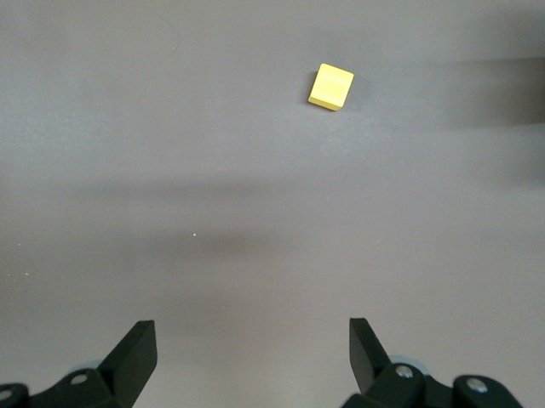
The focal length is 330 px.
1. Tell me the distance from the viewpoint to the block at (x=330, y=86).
476 mm
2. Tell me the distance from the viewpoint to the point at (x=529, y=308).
571 mm
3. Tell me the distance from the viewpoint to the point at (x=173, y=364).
611 mm
